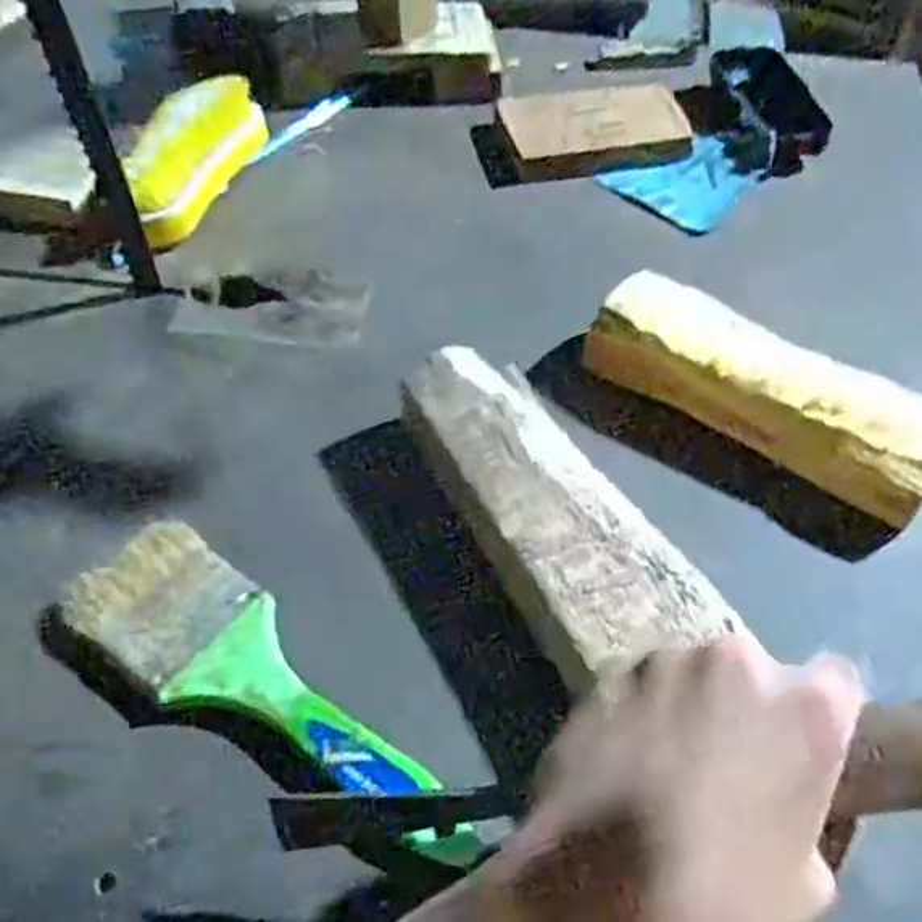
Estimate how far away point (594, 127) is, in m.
0.60
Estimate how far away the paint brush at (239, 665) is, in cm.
37.3
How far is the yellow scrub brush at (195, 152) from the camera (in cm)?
55.7
